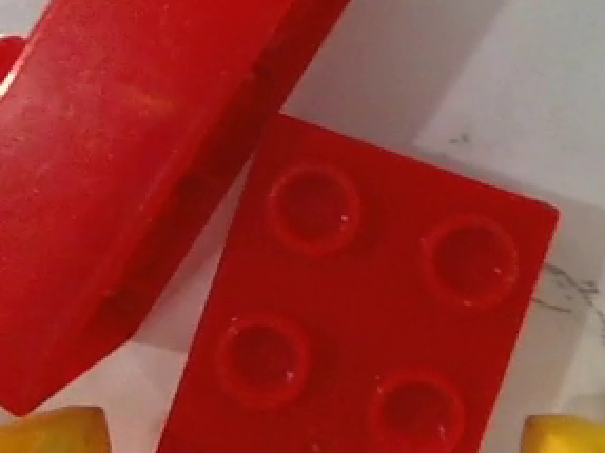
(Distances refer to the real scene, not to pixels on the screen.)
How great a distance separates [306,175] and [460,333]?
0.071ft

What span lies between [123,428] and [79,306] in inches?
1.51

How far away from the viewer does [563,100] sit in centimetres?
10.0

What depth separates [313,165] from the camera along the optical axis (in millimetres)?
82

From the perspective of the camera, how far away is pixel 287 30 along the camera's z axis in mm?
81

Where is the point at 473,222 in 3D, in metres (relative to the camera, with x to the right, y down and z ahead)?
(0.017, -0.001, 0.081)

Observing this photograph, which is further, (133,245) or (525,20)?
(525,20)

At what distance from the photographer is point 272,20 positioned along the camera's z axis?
0.237 ft

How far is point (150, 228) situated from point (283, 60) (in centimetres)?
2.6

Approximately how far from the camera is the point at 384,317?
8.3cm

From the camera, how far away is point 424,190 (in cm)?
8.2

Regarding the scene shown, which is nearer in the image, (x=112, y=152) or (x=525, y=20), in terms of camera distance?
(x=112, y=152)

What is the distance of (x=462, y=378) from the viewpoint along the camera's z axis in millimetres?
84

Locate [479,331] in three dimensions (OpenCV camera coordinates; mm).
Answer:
(17, 10, 83)

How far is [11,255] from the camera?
0.253 feet

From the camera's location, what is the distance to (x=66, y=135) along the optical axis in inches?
2.97

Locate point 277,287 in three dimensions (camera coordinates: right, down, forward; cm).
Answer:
(-0.3, 0.6, 8.5)

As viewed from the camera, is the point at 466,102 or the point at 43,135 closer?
the point at 43,135

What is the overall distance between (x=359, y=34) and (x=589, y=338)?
47 mm

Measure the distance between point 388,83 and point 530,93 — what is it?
17 millimetres
